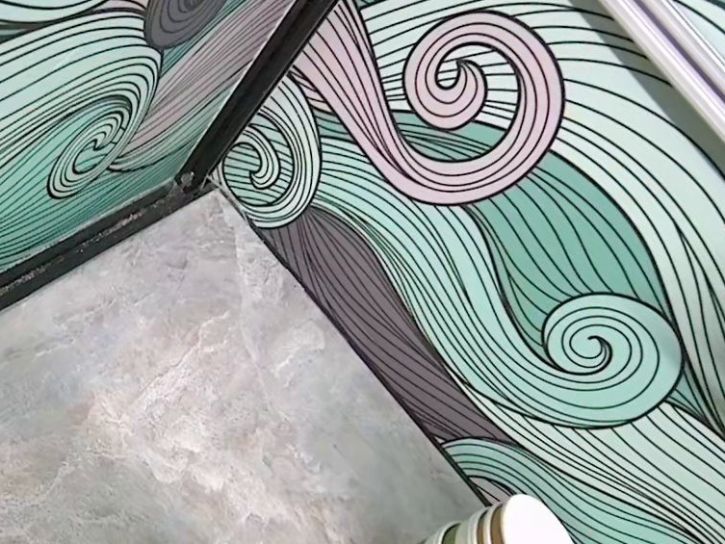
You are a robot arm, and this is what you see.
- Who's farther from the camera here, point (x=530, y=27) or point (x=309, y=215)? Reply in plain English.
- Looks like point (x=309, y=215).
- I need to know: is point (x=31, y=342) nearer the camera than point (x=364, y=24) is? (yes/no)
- yes
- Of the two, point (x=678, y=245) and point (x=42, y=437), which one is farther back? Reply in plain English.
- Point (x=678, y=245).
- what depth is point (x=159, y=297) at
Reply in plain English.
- Roughly 63.6 cm.
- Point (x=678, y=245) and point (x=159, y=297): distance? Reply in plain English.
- The distance is about 48.6 cm.
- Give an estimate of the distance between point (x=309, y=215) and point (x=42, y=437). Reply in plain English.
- Close to 45.4 cm.
